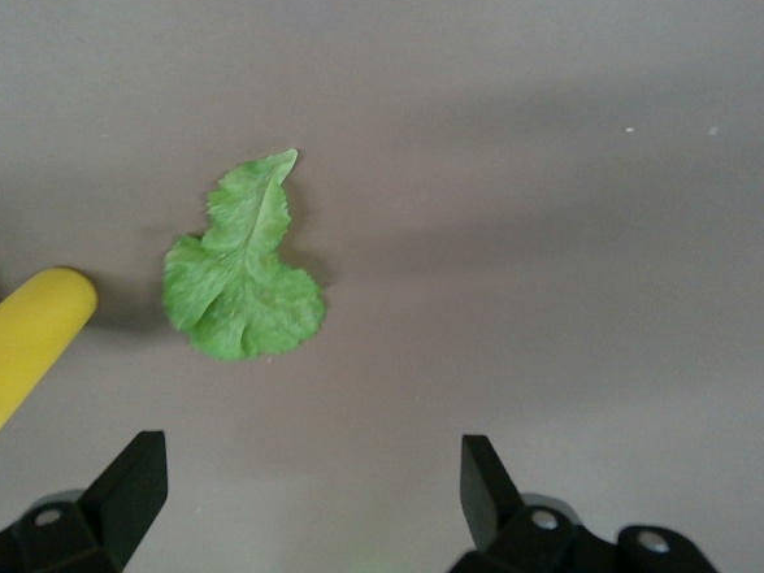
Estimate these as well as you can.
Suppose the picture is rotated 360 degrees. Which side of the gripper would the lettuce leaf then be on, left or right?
Left

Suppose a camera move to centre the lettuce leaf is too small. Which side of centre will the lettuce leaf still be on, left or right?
Left

